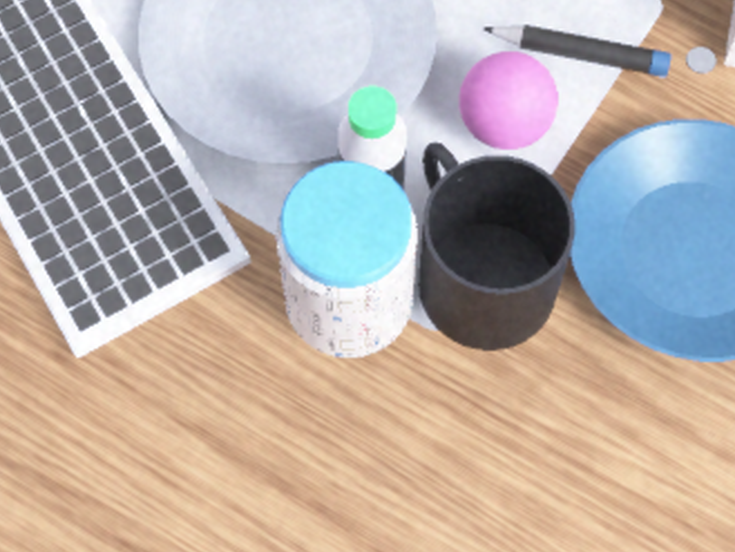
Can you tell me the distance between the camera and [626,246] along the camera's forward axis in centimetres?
103.2

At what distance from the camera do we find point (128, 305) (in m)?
1.01

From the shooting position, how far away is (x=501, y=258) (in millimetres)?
1029

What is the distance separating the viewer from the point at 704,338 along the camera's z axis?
99.8cm

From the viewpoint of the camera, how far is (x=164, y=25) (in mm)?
1087

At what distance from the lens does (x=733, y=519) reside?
968 mm

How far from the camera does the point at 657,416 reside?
0.99 m
